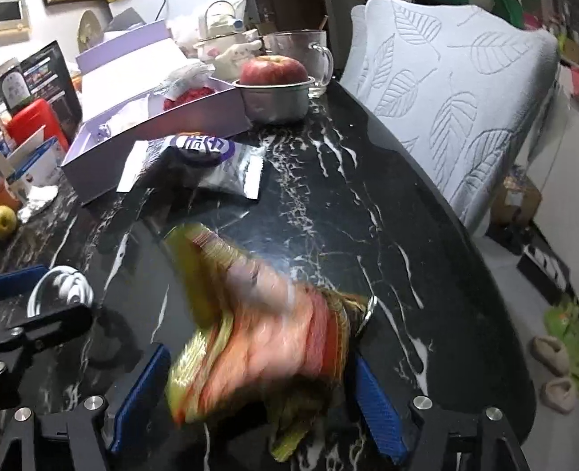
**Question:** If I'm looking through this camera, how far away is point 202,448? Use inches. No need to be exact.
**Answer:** I'd estimate 4 in.

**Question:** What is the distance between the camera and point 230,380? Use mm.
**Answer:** Around 81 mm.

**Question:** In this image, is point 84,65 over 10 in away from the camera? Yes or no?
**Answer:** Yes

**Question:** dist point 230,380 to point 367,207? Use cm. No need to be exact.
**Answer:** My estimate is 16 cm.

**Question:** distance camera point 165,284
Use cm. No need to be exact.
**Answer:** 16 cm from the camera.

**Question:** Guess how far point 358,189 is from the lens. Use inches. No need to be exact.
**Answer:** 8 in from the camera.

